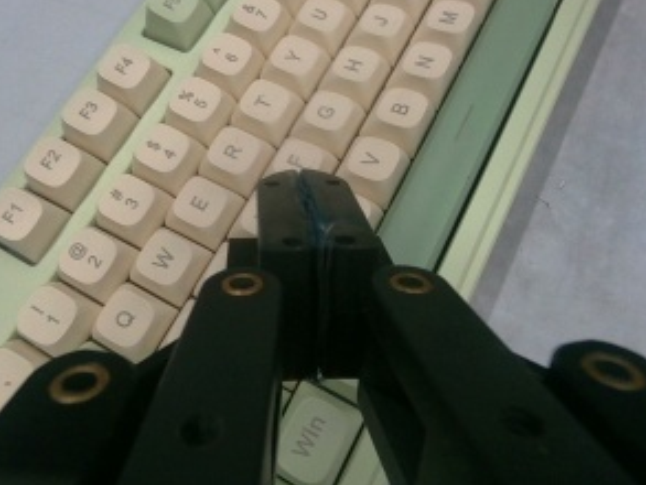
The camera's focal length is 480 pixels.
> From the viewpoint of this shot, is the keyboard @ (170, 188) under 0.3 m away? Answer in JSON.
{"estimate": true}
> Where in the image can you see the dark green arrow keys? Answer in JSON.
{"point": null}
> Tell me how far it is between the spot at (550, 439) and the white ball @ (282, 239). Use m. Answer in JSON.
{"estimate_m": null}
